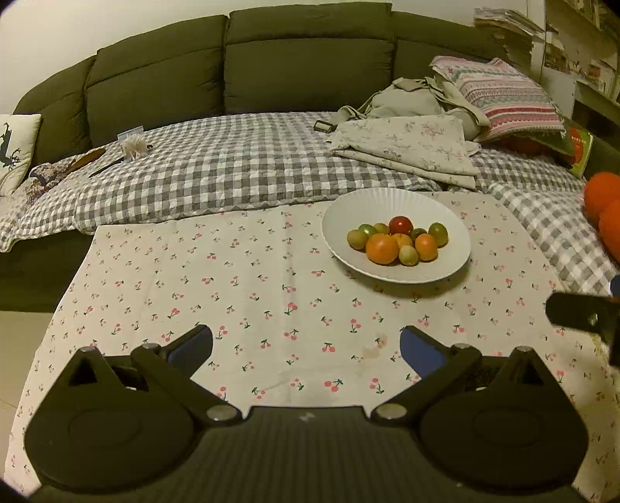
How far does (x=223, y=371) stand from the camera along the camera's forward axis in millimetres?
274

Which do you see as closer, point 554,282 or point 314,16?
point 554,282

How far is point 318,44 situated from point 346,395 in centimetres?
97.2

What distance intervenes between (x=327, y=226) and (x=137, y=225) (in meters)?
0.35

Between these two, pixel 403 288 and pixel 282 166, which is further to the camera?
pixel 282 166

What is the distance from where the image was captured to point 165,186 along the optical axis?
478 millimetres

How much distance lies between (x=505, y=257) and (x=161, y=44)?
119.7 cm

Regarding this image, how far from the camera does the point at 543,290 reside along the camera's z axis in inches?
11.96

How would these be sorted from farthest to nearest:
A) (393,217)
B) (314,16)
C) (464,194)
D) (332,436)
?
(314,16)
(464,194)
(393,217)
(332,436)

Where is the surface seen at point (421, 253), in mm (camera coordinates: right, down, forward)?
(147, -8, 347)

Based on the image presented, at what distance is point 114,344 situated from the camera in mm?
294

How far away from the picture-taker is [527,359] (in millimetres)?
70

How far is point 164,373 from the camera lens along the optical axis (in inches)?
2.88

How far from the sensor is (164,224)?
0.47 m

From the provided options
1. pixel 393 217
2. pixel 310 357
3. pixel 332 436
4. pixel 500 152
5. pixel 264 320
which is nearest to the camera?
pixel 332 436

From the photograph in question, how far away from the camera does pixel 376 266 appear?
35.0 centimetres

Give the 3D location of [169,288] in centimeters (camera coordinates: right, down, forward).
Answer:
(-18.8, 3.9, 36.4)

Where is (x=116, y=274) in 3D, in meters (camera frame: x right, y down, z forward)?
(-0.302, 0.023, 0.387)

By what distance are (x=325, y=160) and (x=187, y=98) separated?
0.63 meters

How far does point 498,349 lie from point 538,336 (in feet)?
0.22

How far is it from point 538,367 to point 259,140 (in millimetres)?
625

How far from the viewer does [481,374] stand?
8.0 centimetres
